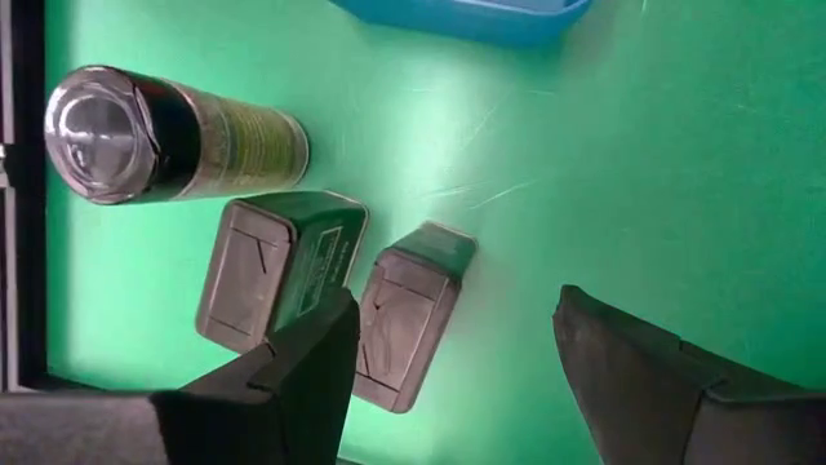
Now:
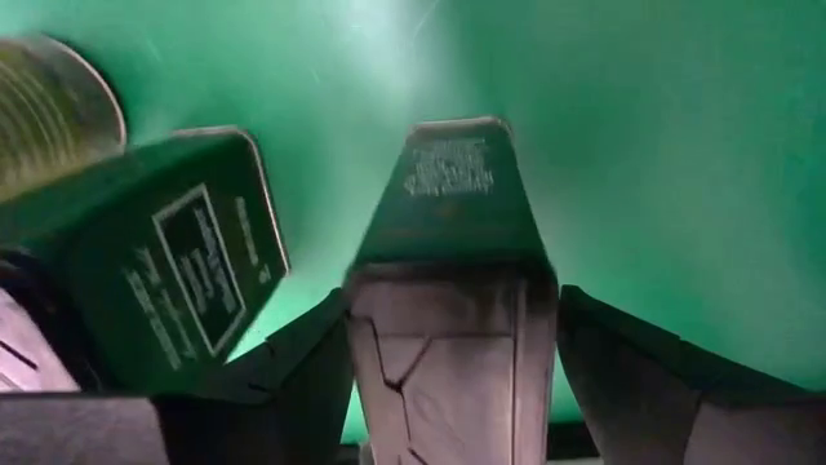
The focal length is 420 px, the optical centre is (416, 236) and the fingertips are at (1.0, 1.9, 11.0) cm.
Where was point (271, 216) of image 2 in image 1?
[352, 257]
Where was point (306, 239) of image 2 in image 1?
[359, 275]
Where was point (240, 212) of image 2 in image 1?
[343, 250]
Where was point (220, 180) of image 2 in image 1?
[348, 227]
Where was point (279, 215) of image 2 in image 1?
[356, 259]
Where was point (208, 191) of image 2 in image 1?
[340, 231]
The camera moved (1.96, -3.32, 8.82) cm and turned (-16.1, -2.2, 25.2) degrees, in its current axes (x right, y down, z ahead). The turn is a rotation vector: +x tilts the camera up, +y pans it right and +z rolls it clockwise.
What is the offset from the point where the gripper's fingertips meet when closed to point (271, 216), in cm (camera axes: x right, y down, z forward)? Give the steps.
Match in image 1: (352, 257)
Lens distortion: small
Without the rotation = (352, 257) rotated by (16.1, 2.2, -25.2) degrees = (356, 164)
Parallax in x = 356 - 271 = 85 px
Pixels from centre = 356 - 416 = -60 px
Depth = (focal length · move right - pixels from centre · move ahead) / parallax = (420 · 1.96 - (-60) · 8.82) / 85 = (823.2 - (-529.2)) / 85 = 1352.4 / 85 = 15.9 cm
Right of the camera = (x - centre x) · depth / focal length = (271 - 416) · 15.9 / 420 = -5.5 cm
Down from the camera = (y - centre y) · depth / focal length = (216 - 236) · 15.9 / 420 = -0.8 cm
From the fingertips = (right, down, depth) - fingertips = (-5.5, -0.8, 15.9) - (1.0, 1.9, 11.0) = (-6.5, -2.7, 4.9) cm
If I closed now, would that point be between the fingertips? no
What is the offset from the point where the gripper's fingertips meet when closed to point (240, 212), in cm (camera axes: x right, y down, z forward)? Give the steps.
Match in image 1: (343, 250)
Lens distortion: small
Without the rotation = (343, 250) rotated by (16.1, 2.2, -25.2) degrees = (345, 161)
Parallax in x = 345 - 240 = 105 px
Pixels from centre = 345 - 416 = -71 px
Depth = (focal length · move right - pixels from centre · move ahead) / parallax = (420 · 1.96 - (-71) · 8.82) / 105 = (823.2 - (-626.22)) / 105 = 1449.42 / 105 = 13.8 cm
Right of the camera = (x - centre x) · depth / focal length = (240 - 416) · 13.8 / 420 = -5.8 cm
Down from the camera = (y - centre y) · depth / focal length = (212 - 236) · 13.8 / 420 = -0.8 cm
From the fingertips = (right, down, depth) - fingertips = (-5.8, -0.8, 13.8) - (1.0, 1.9, 11.0) = (-6.8, -2.7, 2.8) cm
If I closed now, would that point be between the fingertips? no
